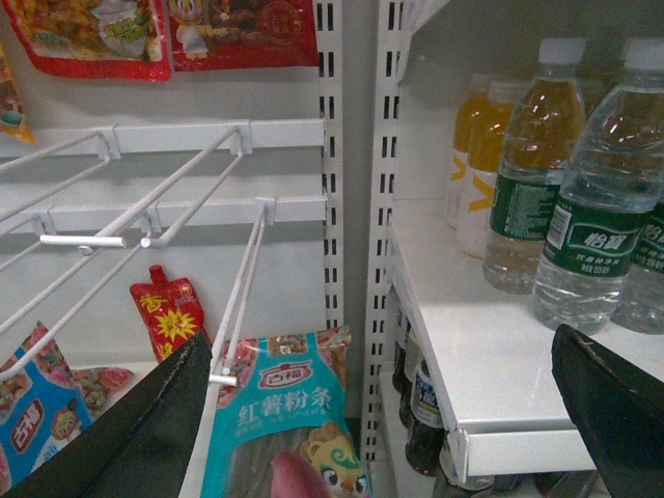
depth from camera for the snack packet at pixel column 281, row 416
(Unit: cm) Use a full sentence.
The z-distance from the camera to the snack packet at pixel column 281, row 416 is 53.7 cm.
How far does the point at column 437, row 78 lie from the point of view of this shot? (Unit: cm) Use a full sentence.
The distance from the camera to the point at column 437, row 78 is 49.9 cm.
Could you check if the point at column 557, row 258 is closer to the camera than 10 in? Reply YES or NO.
NO.
